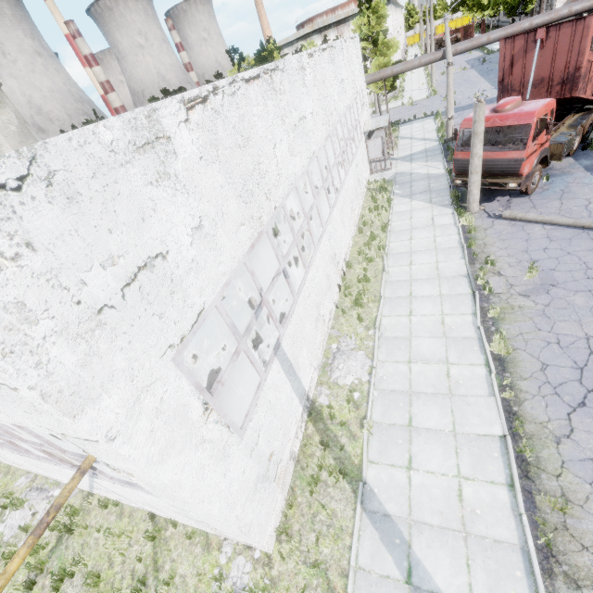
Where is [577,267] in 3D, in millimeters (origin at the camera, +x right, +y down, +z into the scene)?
(9210, -956, 9711)

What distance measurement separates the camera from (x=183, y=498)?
4.50 metres

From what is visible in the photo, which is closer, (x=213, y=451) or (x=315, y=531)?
(x=213, y=451)

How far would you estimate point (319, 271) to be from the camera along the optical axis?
33.6ft

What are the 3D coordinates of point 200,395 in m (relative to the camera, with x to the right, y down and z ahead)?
(-1.53, 1.57, 4.72)

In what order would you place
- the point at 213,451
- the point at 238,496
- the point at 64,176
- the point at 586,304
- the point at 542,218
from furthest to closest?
the point at 542,218
the point at 586,304
the point at 238,496
the point at 213,451
the point at 64,176

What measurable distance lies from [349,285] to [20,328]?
35.3 feet

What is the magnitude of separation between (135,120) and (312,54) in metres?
9.90

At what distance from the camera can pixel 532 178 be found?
12898mm

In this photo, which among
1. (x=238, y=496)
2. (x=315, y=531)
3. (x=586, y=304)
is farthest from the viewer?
(x=586, y=304)

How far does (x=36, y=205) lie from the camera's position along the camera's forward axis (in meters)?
2.85

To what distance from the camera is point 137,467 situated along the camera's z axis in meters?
3.81

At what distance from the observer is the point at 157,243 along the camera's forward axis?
13.5 ft

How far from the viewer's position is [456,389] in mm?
7910

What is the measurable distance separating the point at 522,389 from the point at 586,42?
13.6 m

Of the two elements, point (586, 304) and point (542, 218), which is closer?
point (586, 304)

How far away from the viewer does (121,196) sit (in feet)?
12.0

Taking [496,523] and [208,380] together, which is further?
[208,380]

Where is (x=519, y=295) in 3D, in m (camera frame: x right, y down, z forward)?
(7.21, -0.04, 9.59)

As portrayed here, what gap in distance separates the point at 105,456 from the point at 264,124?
23.8ft

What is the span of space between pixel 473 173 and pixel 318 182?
42.8ft

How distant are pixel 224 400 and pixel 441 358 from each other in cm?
696

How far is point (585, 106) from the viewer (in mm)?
15906
